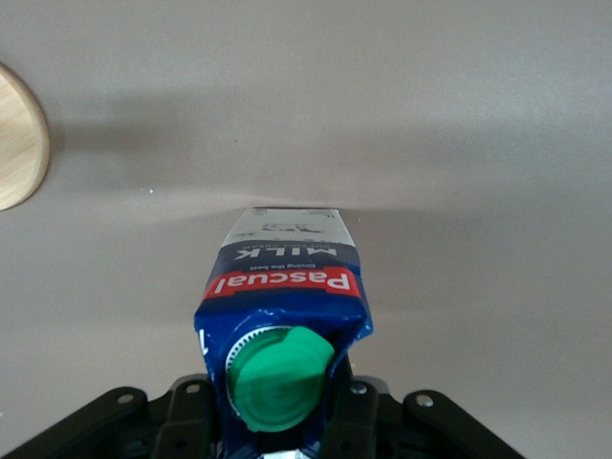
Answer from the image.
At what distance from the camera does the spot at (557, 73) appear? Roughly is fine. Estimated at 11 in.
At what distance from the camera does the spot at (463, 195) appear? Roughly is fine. Estimated at 12 in.
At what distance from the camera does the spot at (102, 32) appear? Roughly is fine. Estimated at 11 in.
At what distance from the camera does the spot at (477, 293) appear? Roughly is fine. Estimated at 13 in.
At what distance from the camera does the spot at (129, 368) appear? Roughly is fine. Estimated at 13 in.
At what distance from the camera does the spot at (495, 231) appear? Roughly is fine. Estimated at 12 in.
